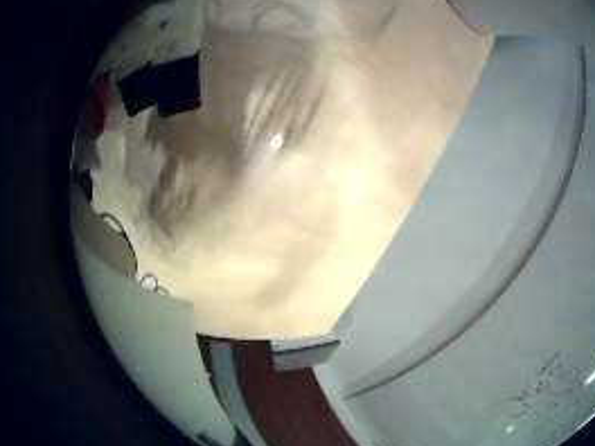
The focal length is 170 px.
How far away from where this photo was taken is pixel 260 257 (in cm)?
17.9

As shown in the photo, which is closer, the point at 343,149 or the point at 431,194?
the point at 343,149

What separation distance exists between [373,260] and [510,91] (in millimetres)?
801

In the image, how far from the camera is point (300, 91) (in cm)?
9.8

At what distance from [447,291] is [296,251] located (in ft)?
2.020

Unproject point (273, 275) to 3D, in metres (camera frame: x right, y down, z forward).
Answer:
(-0.028, 0.058, 0.197)

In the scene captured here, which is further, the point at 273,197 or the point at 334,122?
the point at 273,197

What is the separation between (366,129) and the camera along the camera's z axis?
115mm

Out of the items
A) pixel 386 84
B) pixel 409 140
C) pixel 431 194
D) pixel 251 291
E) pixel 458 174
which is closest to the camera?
pixel 386 84

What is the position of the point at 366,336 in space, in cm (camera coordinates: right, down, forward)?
(31.5, 66.1, 83.2)

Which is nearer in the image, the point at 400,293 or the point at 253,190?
the point at 253,190

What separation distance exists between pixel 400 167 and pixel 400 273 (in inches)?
27.00

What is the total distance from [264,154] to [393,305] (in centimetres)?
83.4

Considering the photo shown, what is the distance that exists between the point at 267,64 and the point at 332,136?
0.231 feet

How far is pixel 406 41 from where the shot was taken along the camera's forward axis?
0.067m

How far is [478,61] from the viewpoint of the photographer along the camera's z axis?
0.184 feet

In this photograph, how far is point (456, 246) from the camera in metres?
0.412

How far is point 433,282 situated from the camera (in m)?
0.491

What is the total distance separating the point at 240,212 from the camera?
148 mm

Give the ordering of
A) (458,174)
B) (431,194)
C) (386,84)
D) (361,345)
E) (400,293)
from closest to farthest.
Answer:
(386,84) → (458,174) → (431,194) → (400,293) → (361,345)

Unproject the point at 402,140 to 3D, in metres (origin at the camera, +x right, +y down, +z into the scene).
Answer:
(0.091, -0.076, 0.122)

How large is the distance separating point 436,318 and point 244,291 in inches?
26.71

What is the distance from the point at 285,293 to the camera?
0.221 m
